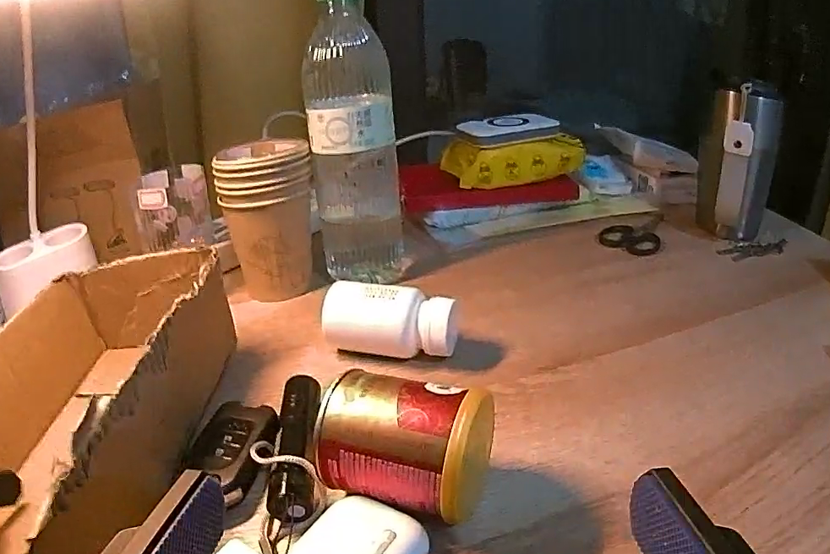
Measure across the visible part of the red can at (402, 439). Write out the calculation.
Physical size ≈ 5.0 cm
Edge pixels: (393, 504), (412, 381)
Apparent size = √((412 − 393)² + (504 − 381)²) = 124 px
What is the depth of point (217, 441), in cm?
23.4
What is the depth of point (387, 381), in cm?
21.2
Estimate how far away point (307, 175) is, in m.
0.35
